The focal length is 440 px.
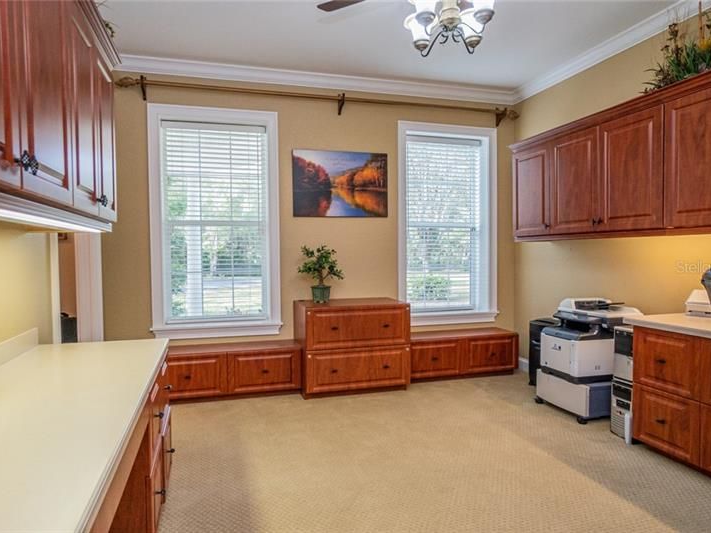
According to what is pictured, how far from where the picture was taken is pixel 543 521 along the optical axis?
211 centimetres

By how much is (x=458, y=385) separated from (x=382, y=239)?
1618mm

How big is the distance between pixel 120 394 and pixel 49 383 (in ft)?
1.22

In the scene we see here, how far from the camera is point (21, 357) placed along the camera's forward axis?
205 cm

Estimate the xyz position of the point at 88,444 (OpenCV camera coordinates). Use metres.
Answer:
(-0.70, 0.46, 1.14)

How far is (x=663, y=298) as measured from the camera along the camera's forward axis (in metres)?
3.35

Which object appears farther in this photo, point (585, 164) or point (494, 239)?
point (494, 239)

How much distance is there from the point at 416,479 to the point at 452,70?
3.57 meters

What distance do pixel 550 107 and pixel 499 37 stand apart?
1.16 meters

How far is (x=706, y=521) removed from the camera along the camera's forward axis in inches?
83.2

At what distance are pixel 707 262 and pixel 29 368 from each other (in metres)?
3.97

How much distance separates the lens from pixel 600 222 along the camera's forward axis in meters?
3.30

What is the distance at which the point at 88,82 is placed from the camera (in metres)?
1.80

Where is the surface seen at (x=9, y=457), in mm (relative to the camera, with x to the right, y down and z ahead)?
(-856, 472, 1075)

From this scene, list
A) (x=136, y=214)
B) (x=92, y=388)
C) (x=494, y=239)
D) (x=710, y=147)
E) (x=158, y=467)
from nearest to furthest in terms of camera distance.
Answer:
(x=92, y=388) → (x=158, y=467) → (x=710, y=147) → (x=136, y=214) → (x=494, y=239)

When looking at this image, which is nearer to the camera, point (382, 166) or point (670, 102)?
point (670, 102)

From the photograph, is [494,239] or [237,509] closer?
[237,509]

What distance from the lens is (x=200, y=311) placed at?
4.11 meters

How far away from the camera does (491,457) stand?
2.78 m

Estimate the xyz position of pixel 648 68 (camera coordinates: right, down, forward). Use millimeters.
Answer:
(2256, -1526, 3458)

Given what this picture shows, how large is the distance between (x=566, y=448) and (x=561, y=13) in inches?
120

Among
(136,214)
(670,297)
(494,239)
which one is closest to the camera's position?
(670,297)

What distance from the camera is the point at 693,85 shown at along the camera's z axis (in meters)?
2.65
